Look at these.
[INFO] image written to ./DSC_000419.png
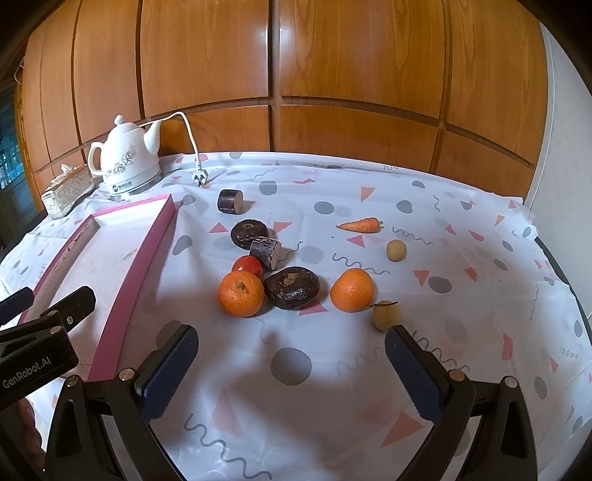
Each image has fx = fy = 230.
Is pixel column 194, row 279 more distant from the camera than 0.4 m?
no
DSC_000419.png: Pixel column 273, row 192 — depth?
about 0.369 m
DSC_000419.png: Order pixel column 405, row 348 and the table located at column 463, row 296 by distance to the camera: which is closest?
pixel column 405, row 348
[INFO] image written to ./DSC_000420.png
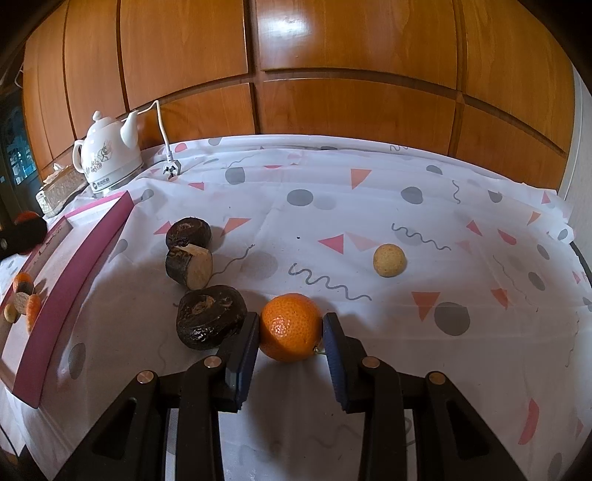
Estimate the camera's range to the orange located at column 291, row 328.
about 0.110 m
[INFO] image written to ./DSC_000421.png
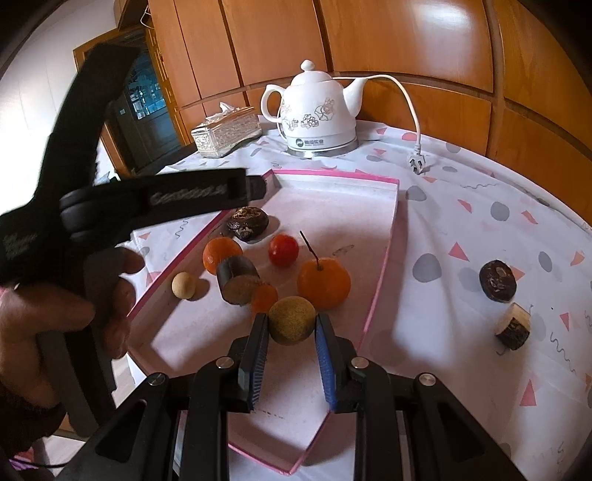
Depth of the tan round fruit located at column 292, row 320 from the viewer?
about 0.113 m
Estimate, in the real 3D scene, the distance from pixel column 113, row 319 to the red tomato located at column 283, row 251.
about 0.152 m
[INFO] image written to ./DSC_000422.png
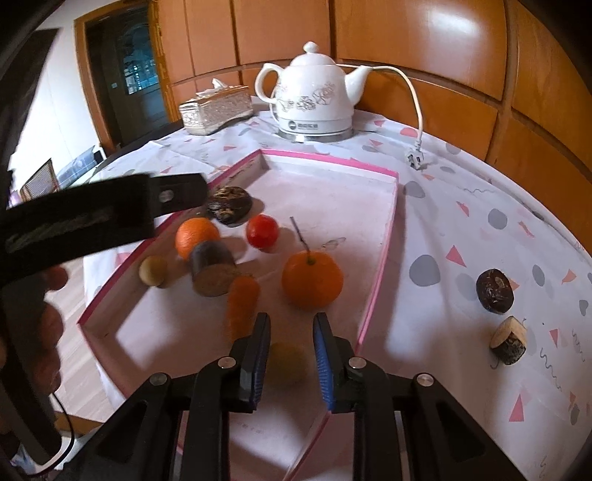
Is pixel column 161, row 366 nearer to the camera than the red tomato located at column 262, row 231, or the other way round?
pixel column 161, row 366
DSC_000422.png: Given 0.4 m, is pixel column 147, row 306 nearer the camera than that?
yes
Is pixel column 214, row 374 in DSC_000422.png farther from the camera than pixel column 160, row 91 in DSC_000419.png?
no
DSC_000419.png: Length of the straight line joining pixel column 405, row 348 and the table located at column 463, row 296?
about 0.195 m
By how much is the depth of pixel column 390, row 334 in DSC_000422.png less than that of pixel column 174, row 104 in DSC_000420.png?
0.245 m
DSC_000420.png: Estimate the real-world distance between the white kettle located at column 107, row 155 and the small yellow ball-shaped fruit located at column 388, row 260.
about 0.528 m
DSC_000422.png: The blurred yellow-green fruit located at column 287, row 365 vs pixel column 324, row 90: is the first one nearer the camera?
yes
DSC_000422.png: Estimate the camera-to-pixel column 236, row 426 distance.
about 0.105 m
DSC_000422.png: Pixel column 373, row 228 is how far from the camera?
about 0.207 m
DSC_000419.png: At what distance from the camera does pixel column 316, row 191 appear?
about 0.365 m
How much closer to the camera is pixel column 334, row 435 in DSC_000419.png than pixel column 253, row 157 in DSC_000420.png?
0.240 m
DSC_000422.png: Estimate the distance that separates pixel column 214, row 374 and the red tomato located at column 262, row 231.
about 0.128 m
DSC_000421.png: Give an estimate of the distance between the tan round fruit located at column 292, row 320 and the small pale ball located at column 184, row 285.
about 0.133 m
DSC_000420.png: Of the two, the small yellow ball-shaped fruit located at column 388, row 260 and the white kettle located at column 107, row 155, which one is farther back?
the white kettle
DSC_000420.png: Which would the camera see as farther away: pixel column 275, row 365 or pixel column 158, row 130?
pixel column 158, row 130
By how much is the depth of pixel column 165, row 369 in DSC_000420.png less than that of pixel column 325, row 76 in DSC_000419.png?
0.244 m
